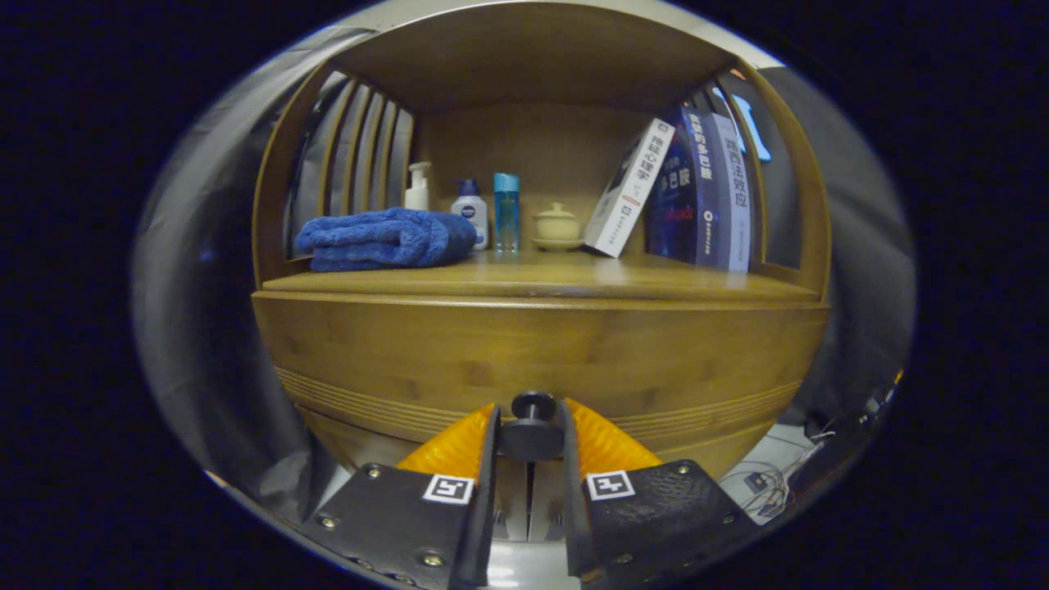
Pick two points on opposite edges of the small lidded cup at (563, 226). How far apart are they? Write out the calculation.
Physical size ~ 6.4 cm
Edges: (535, 226), (579, 226)
Size in the image = 579 - 535 = 44 px
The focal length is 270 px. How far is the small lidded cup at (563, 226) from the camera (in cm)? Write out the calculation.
Depth = focal length * physical size / size in the image = 270 * 6.4 / 44 = 39.3 cm
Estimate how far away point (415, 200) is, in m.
0.389
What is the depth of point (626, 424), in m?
0.161
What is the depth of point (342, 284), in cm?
15.5
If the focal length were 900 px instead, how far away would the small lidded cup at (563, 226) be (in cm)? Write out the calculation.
Depth = focal length * physical size / size in the image = 900 * 6.4 / 44 = 130.9 cm
